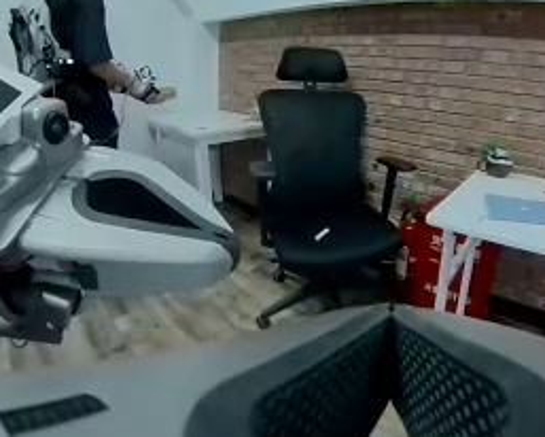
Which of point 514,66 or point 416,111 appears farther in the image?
point 416,111

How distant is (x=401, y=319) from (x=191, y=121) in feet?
7.006

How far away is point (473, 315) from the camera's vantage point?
1.216m

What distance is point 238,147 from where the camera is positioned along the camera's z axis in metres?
2.480

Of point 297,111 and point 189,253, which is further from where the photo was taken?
point 297,111

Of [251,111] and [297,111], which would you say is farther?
[251,111]

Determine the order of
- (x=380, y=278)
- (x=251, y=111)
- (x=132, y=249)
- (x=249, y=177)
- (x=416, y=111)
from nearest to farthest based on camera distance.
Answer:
(x=132, y=249) < (x=416, y=111) < (x=380, y=278) < (x=251, y=111) < (x=249, y=177)

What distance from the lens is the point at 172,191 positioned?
0.658 ft

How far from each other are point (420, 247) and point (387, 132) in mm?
592

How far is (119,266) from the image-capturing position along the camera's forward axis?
161 millimetres

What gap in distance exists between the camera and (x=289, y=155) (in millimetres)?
1491

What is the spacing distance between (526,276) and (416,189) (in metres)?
0.676

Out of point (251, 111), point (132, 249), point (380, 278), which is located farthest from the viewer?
point (251, 111)

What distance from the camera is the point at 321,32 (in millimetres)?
1613

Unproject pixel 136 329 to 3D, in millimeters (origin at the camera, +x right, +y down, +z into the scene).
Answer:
(-622, 500, 1515)

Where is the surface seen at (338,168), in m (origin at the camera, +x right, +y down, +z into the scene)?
(0.305, -0.235, 1.514)

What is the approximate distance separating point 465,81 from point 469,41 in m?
0.181

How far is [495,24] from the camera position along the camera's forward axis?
2.990 ft

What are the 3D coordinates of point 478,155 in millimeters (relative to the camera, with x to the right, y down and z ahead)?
(860, -247, 1150)

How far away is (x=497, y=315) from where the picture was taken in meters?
1.282

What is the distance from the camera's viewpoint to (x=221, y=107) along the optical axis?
8.311 feet

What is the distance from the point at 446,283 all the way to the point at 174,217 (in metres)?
0.871

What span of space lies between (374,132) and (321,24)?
709 mm
